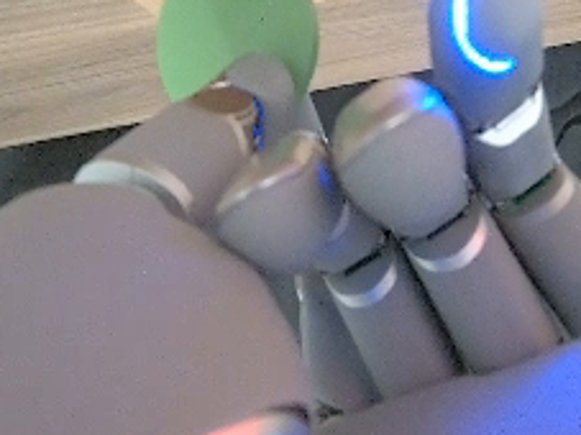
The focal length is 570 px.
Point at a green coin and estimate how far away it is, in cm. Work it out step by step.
Position in the image: (236, 11)
Edge pixels: (161, 22), (317, 15)
Apparent size = √((317 - 161)² + (22 - 15)²) = 156 px
True size ≈ 3.7 cm
Depth = focal length · true size / apparent size = 570 · 3.7 / 156 = 13.5 cm
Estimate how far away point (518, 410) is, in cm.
7.2
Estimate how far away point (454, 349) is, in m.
0.098
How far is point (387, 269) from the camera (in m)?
0.096
